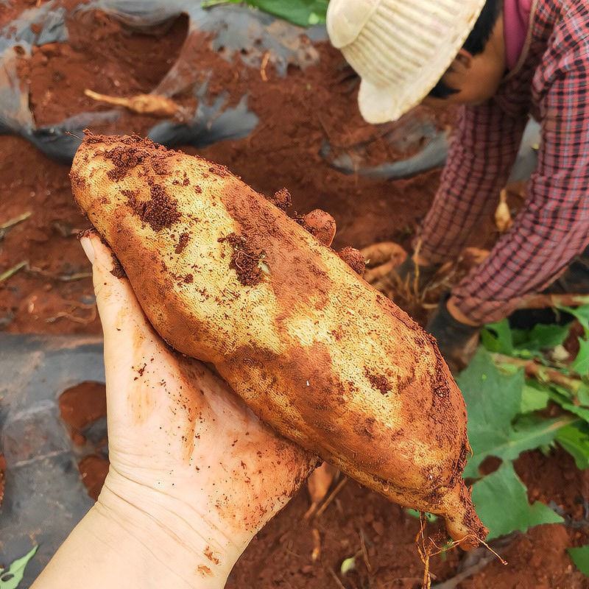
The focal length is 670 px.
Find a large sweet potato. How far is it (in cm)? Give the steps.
Pixel: (283, 321)
Edges: (83, 144), (484, 530)
Size in the image = √((484 − 83)² + (530 − 144)²) = 557 px
Real size ≈ 24.5 cm
Distance = focal length × real size ÷ size in the image = 670 × 24.5 ÷ 557 = 29.5 cm
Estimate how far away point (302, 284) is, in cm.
29.3
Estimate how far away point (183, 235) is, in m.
0.291
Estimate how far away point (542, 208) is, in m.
0.346
